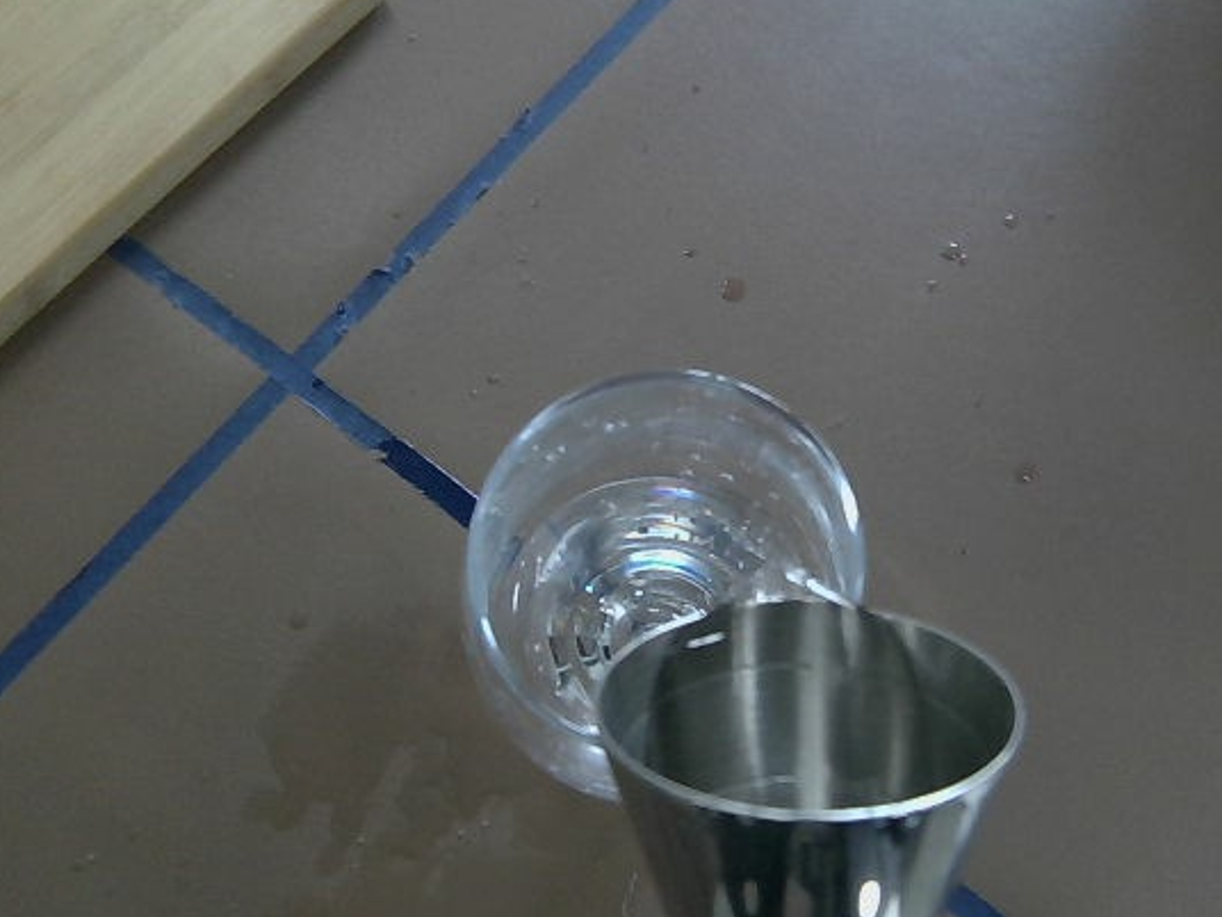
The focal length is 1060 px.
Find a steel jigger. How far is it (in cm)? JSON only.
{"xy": [812, 753], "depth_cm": 18.4}
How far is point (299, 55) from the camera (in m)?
0.401
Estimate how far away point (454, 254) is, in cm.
39.1
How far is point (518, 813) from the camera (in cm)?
34.0
